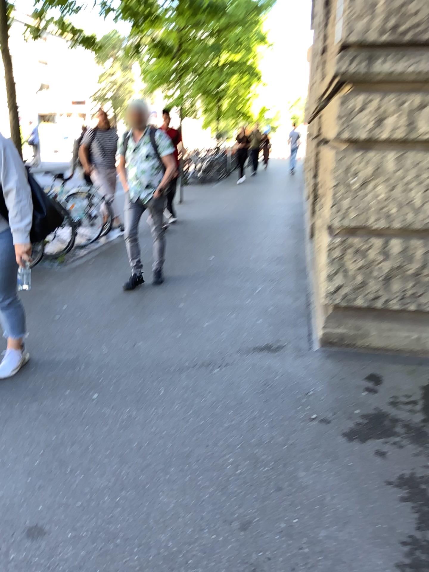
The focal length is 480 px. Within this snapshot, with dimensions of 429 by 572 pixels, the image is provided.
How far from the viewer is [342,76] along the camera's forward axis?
8.66 ft

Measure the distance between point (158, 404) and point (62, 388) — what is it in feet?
1.85

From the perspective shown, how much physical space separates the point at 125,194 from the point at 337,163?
6.95 ft

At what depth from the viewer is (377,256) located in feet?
9.59

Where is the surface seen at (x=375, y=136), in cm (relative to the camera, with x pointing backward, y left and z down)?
(-273, -92, -85)

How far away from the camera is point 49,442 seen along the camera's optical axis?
218 cm

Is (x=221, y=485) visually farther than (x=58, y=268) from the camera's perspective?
No

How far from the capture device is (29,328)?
337 centimetres

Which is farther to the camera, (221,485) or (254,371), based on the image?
(254,371)

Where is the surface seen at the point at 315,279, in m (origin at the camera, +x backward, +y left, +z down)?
(-3.05, -0.64, -0.03)

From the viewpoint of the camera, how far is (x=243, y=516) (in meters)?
1.77

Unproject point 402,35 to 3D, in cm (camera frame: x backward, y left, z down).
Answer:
(-254, -100, -133)

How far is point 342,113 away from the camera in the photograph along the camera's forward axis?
2703 mm

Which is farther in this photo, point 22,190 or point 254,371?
point 254,371

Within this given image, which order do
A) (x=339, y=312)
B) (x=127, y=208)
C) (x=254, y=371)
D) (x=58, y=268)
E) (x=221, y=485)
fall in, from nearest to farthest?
1. (x=221, y=485)
2. (x=254, y=371)
3. (x=339, y=312)
4. (x=127, y=208)
5. (x=58, y=268)

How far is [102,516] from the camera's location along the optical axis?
69.4 inches

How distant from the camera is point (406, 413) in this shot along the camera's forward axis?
7.88 feet

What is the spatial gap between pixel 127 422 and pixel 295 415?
0.83m

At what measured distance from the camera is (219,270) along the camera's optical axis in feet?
15.9

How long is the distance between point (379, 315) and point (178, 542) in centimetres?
198

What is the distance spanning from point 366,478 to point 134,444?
1.01m

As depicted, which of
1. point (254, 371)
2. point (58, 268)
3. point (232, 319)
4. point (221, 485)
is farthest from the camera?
point (58, 268)

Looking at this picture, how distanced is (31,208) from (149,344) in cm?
117
